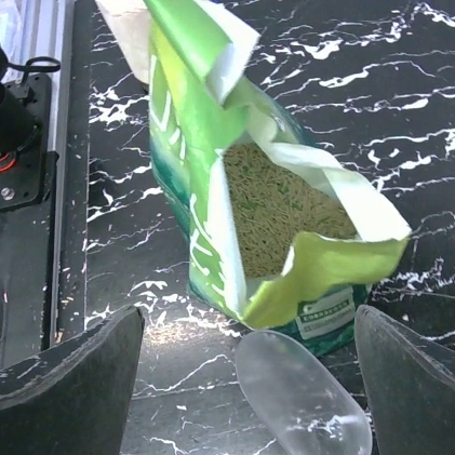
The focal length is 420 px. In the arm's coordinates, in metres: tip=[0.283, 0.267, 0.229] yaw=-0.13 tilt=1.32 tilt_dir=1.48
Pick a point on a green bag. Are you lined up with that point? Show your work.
Green bag: pixel (191, 27)
Where the gripper would land if it went straight down: (294, 401)
Gap right in the picture: about -0.008 m
Gap up in the picture: about 0.078 m
Picture right, in the arm's axes = (cos(yaw), sin(yaw)) = (cos(-0.13), sin(-0.13)) = (0.992, -0.130)
Picture up, in the arm's axes = (-sin(yaw), cos(yaw)) = (0.130, 0.992)
Move = gap right * picture right + gap up * picture up = -0.008 * (0.992, -0.130) + 0.078 * (0.130, 0.992) = (0.002, 0.078) m
Goal = tip + move = (0.283, 0.267) + (0.002, 0.078) = (0.285, 0.345) m
Length of the move = sqrt(0.002^2 + 0.078^2) = 0.078 m
Lined up (within 0.02 m)? 0.078 >= 0.02, so no
